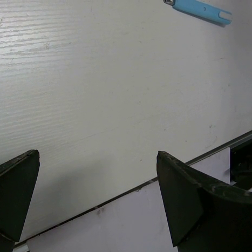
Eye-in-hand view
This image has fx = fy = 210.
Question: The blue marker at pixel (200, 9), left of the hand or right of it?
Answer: Right

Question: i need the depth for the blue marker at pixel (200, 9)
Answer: 314 mm

